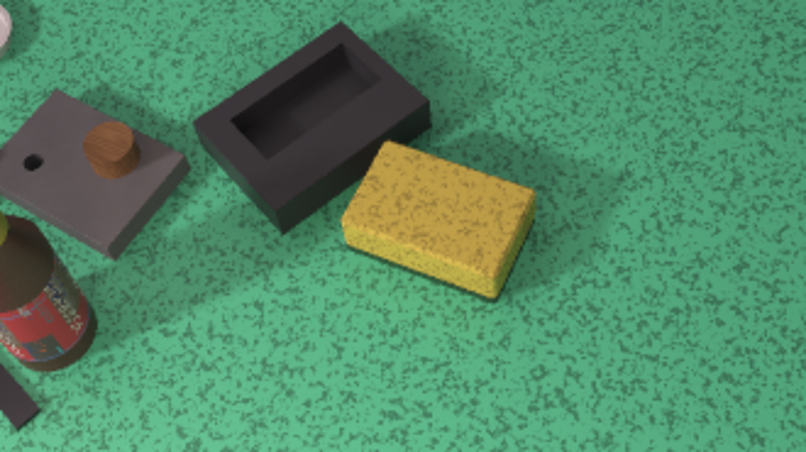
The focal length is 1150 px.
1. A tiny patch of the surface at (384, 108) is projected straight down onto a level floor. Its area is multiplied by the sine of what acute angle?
90 degrees
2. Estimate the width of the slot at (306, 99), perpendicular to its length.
4 cm
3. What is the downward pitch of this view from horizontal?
59 degrees
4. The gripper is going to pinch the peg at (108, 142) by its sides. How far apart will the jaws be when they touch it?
3 cm
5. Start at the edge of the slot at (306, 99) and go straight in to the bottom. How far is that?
2 cm
